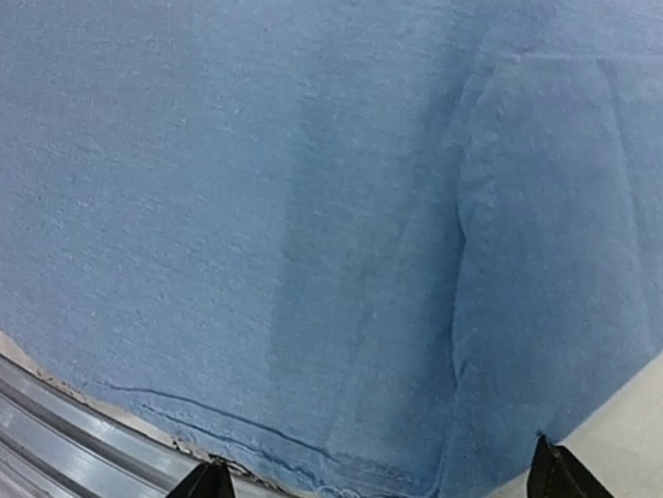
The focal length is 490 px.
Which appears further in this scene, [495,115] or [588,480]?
[495,115]

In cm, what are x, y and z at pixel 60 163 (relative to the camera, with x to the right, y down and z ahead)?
(-8.6, -2.6, 13.6)

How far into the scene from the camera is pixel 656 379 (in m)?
0.093

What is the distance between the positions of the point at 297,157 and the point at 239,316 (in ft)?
0.139

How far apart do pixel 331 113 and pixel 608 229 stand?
0.219 ft

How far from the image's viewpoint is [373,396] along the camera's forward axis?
0.114 metres

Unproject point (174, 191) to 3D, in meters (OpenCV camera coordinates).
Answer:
(-0.041, -0.015, 0.123)

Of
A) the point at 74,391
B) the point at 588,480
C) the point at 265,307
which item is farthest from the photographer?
the point at 74,391

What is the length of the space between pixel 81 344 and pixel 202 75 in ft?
0.305

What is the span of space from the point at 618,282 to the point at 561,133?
35mm

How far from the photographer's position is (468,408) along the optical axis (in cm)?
10.6

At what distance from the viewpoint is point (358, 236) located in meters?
0.110

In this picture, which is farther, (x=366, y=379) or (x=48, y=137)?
(x=48, y=137)

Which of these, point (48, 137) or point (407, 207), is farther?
point (48, 137)

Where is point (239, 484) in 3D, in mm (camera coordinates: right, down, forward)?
(-28, 70, 132)

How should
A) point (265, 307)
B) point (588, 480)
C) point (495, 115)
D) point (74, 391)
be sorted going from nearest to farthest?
point (588, 480)
point (495, 115)
point (265, 307)
point (74, 391)

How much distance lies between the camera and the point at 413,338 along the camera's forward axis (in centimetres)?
10.9

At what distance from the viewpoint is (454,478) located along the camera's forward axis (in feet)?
0.361

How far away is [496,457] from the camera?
0.106 m

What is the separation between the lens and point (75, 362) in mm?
145

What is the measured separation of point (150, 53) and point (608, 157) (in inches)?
4.65

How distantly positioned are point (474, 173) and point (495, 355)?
41 millimetres

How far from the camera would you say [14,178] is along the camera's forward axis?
14.4cm
